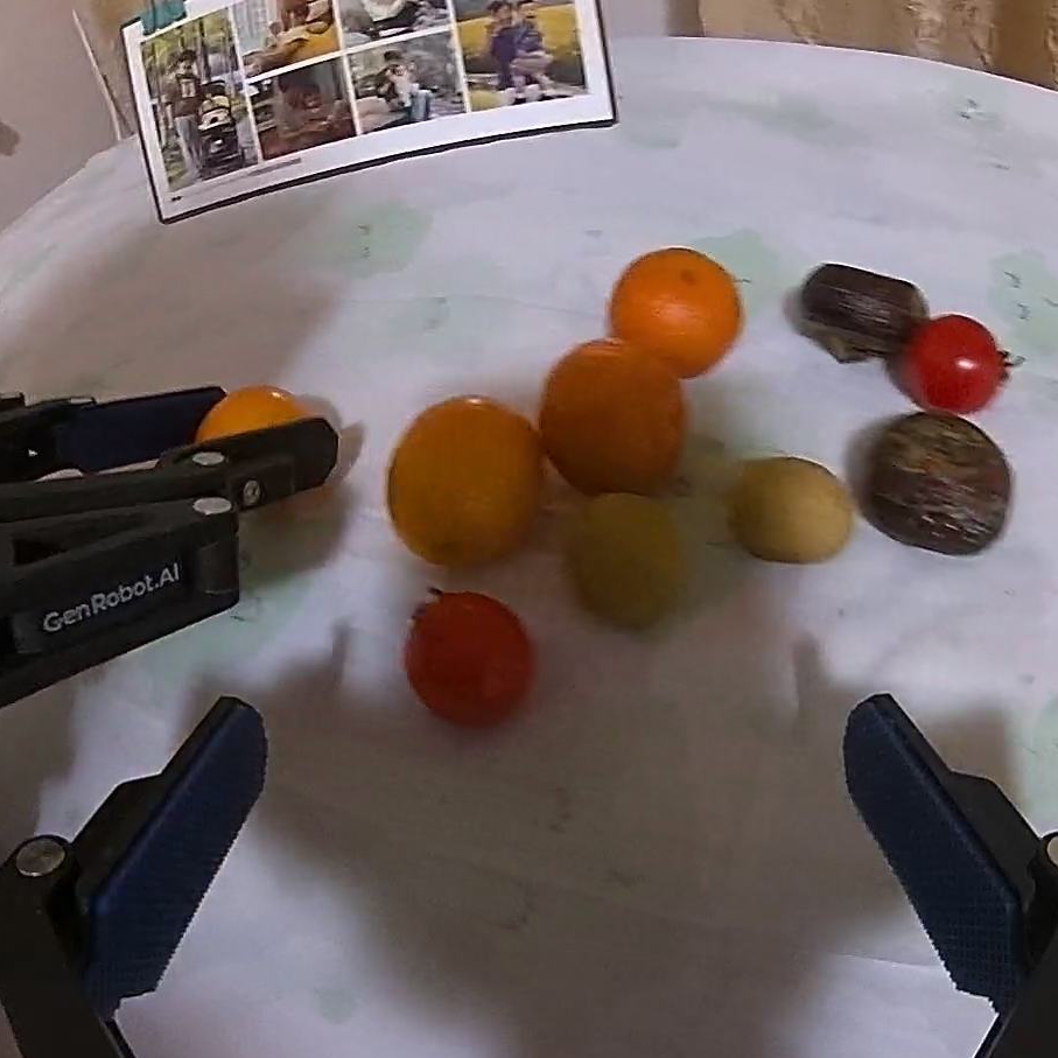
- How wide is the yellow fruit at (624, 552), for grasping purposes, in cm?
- Approx. 2.5 cm.
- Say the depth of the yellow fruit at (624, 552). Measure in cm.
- Approx. 14.8 cm.
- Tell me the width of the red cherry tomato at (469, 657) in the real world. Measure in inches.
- Approx. 1.0 in.
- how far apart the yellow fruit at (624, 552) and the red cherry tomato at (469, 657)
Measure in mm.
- Approx. 39 mm.
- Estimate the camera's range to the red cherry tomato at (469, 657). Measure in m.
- Approx. 0.137 m.
